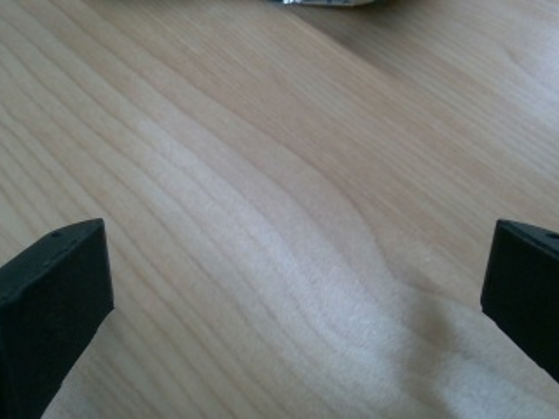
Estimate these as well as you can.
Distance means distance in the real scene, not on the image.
how far away is the spot at pixel (9, 210) from the spot at pixel (496, 61)
Answer in a sentence.

Measured point to point, the spot at pixel (496, 61) and the spot at pixel (9, 210) are 8 inches apart.

Could you tell me how far apart the spot at pixel (477, 292) and the spot at pixel (198, 44) really are? Answer in a sentence.

The spot at pixel (477, 292) and the spot at pixel (198, 44) are 5 inches apart.

Next: the spot at pixel (198, 44) or the spot at pixel (477, 292), which is closer to the camera? Answer in a sentence.

Between the spot at pixel (198, 44) and the spot at pixel (477, 292), the one closer to the camera is the spot at pixel (477, 292).

what depth is the spot at pixel (154, 245) at
Answer in a sentence.

The distance from the camera to the spot at pixel (154, 245) is 5 inches.

Given the spot at pixel (9, 210) and the spot at pixel (496, 61), return the one farther from the camera. Answer in a sentence.

Depth comparison of the spot at pixel (9, 210) and the spot at pixel (496, 61): the farther is the spot at pixel (496, 61).

Say how far the spot at pixel (416, 184) is from the spot at pixel (154, 245). Answer in a sentence.

As the crow flies, the spot at pixel (416, 184) to the spot at pixel (154, 245) is 4 inches.

Find the distance between the spot at pixel (416, 184) and the camera. Answer in a sentence.

The range from the camera to the spot at pixel (416, 184) is 5 inches.

